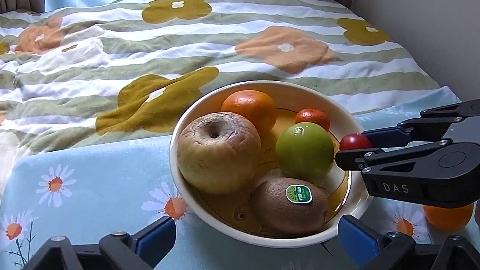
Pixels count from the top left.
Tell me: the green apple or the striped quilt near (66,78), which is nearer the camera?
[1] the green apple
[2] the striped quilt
[1] the green apple
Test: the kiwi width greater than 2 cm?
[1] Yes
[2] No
[1] Yes
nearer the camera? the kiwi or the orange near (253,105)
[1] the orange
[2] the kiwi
[2] the kiwi
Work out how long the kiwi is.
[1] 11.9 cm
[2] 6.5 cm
[2] 6.5 cm
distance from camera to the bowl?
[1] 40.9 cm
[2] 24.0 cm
[2] 24.0 cm
